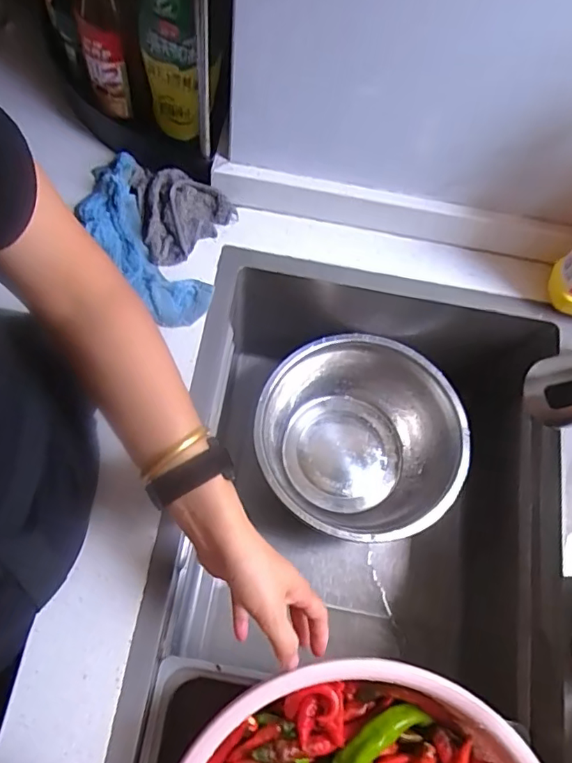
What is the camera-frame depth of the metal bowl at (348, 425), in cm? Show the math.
Edge pixels: (253, 438), (470, 438)
Real size across the view ~ 28.0 cm
Size in pixels = 470 - 253 = 217 px
Focal length ~ 530 px
Depth = focal length * real size / size in pixels = 530 * 28.0 / 217 = 68.4 cm
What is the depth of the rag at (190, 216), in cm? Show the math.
Edge pixels: (139, 214), (237, 214)
Real size across the view ~ 10.8 cm
Size in pixels = 237 - 139 = 98 px
Depth = focal length * real size / size in pixels = 530 * 10.8 / 98 = 58.4 cm
